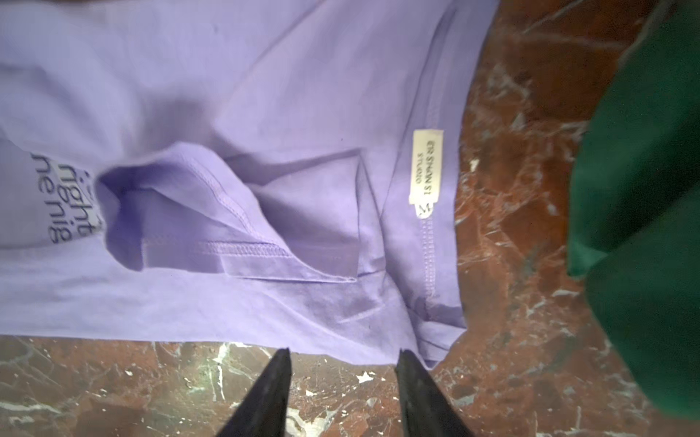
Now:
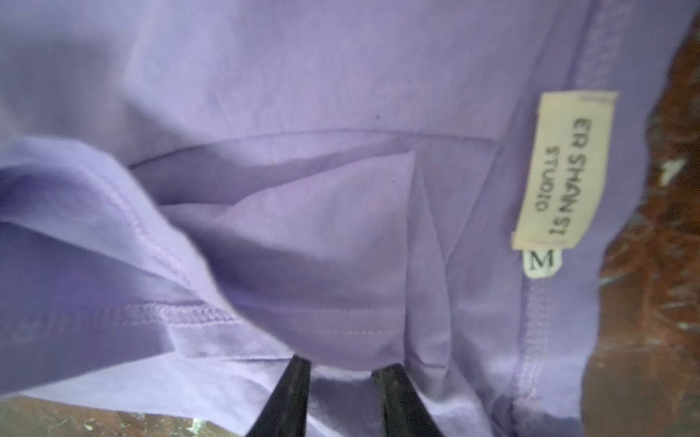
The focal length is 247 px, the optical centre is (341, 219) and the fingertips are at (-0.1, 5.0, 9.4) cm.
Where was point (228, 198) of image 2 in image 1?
[264, 180]
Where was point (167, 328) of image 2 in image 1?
[220, 258]
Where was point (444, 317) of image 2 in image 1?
[379, 244]
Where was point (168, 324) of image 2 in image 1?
[221, 254]
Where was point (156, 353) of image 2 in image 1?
[214, 272]
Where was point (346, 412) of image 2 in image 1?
[324, 314]
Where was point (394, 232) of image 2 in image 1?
[351, 197]
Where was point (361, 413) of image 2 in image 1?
[333, 314]
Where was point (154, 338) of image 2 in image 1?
[213, 263]
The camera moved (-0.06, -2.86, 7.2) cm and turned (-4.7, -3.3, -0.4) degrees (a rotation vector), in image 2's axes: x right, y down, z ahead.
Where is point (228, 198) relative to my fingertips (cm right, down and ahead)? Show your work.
Match in image 1: (264, 180)
Lens distortion: small
Without the rotation = (264, 180) rotated by (4.7, 3.3, 0.4) degrees = (279, 159)
Shift in x = 279 - 228 = 51 px
Pixels from centre = 279 - 341 = -62 px
Depth = (focal length * move right - pixels from centre * move ahead) / shift = (247 * (-0.06) - (-62) * 7.2) / 51 = (-14.82 - (-446.4)) / 51 = 431.58 / 51 = 8.5 cm
Right of the camera = (x - centre x) * depth / focal length = (228 - 341) * 8.5 / 247 = -3.9 cm
Down from the camera = (y - centre y) * depth / focal length = (198 - 219) * 8.5 / 247 = -0.7 cm
Offset = (right, down, depth) - fingertips = (-3.9, -0.7, 8.5) - (-0.1, 5.0, 9.4) = (-3.8, -5.7, -0.9) cm
Between the fingers? no
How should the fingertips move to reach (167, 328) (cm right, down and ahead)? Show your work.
Match in image 1: (220, 258)
Lens distortion: small
Without the rotation = (220, 258) rotated by (4.7, 3.3, 0.4) degrees = (238, 236)
Shift in y = 236 - 328 = -92 px
Pixels from centre = 236 - 219 = 17 px
Depth = (focal length * move down - pixels from centre * move ahead) / shift = (247 * (-2.86) - 17 * 7.2) / (-92) = (-706.42 - 122.4) / (-92) = -828.82 / (-92) = 9.0 cm
Right of the camera ≈ -6.3 cm
Down from the camera ≈ 3.7 cm
Offset = (right, down, depth) - fingertips = (-6.3, 3.7, 9.0) - (-0.1, 5.0, 9.4) = (-6.2, -1.3, -0.4) cm
Between the fingers? no
